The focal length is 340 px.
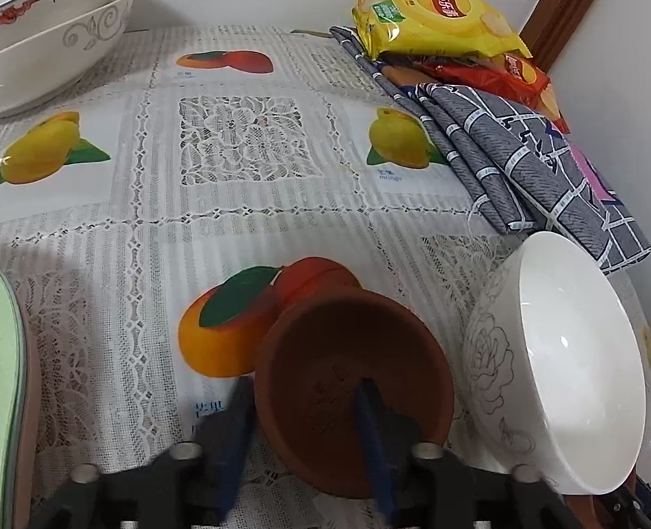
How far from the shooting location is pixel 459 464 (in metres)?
0.067

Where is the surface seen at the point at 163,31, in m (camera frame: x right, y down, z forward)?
(-0.165, -0.259, 0.270)

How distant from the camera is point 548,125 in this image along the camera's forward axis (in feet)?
0.877

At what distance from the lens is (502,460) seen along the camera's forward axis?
0.340 feet

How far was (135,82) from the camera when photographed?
19.9 centimetres

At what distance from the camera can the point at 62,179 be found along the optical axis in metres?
0.139

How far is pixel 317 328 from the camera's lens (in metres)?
0.114

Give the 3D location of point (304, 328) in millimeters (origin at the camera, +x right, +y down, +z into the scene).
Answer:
(-7, 21, 110)

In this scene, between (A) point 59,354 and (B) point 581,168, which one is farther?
(B) point 581,168

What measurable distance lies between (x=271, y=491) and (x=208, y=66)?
289 millimetres

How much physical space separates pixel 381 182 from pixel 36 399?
0.206m

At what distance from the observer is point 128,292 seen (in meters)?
0.123

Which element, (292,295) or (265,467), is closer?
(265,467)

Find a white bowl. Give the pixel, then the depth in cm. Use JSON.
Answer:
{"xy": [575, 360], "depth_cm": 14.8}

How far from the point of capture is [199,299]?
131 millimetres

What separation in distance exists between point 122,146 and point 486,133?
231 mm

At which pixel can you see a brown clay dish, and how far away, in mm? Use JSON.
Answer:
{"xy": [350, 383], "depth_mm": 113}

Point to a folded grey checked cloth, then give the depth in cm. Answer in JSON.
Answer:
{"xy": [520, 161], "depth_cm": 19.1}

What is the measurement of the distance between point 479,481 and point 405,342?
0.206 ft

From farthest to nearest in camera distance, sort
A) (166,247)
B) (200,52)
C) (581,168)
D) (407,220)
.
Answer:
(581,168) > (200,52) > (407,220) > (166,247)
